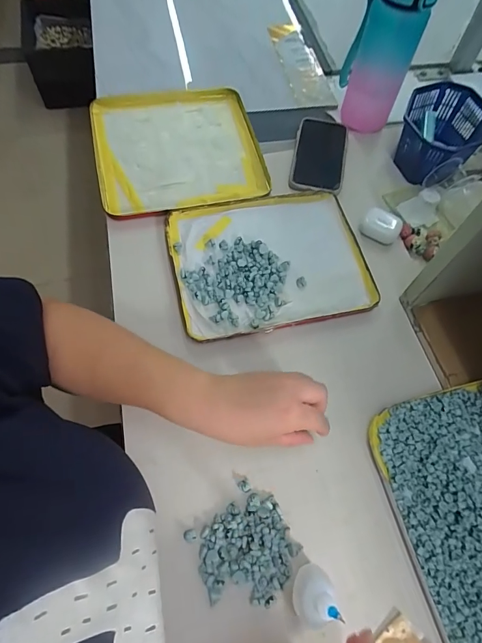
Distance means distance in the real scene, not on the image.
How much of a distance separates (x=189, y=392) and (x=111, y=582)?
0.488ft

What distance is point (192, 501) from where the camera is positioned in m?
0.37

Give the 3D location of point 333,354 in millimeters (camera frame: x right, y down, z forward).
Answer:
(109, 40, 451)

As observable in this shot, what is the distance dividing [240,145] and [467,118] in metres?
0.38

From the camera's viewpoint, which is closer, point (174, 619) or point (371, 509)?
point (174, 619)

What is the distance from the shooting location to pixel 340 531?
37.2cm

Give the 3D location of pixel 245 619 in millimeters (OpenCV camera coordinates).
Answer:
(4, 269, 330)

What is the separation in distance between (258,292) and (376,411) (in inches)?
7.80

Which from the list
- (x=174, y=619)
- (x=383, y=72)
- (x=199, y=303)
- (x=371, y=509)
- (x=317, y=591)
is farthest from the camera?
(x=383, y=72)

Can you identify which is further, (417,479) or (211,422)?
(417,479)

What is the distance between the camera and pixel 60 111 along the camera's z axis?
2142mm

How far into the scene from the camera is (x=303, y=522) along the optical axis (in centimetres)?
37.4

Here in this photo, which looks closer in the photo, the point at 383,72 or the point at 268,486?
the point at 268,486

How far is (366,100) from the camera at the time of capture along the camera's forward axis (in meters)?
0.67

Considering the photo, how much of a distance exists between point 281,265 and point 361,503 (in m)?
0.30

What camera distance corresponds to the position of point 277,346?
452 mm

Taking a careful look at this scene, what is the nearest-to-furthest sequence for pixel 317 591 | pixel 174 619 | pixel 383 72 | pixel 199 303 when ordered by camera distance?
pixel 317 591 < pixel 174 619 < pixel 199 303 < pixel 383 72

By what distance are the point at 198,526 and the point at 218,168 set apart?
49.7cm

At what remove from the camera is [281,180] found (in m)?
0.59

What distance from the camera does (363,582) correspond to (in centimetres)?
35.1

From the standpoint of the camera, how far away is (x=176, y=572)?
34.2 cm

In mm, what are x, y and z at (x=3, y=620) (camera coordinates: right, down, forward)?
(-121, 152, 185)

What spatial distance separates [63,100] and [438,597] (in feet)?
8.22
